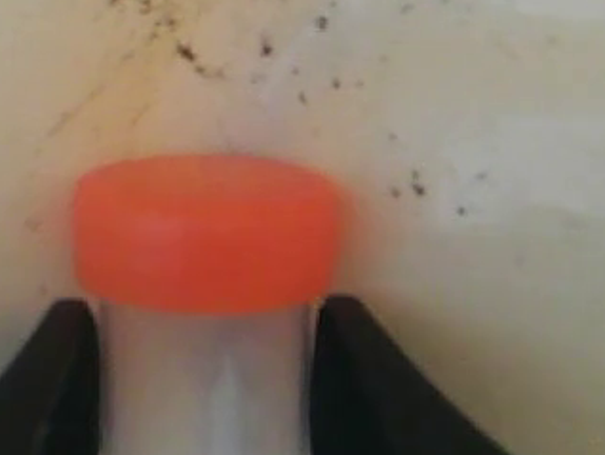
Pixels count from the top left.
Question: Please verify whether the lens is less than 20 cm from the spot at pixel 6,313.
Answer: yes

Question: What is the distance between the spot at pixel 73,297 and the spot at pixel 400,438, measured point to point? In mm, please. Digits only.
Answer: 52

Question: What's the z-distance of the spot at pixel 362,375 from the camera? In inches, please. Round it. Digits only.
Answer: 4

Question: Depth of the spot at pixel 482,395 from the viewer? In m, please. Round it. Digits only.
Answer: 0.12

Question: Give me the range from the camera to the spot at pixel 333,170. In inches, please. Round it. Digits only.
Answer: 5

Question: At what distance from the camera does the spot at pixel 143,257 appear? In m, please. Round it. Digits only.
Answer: 0.10

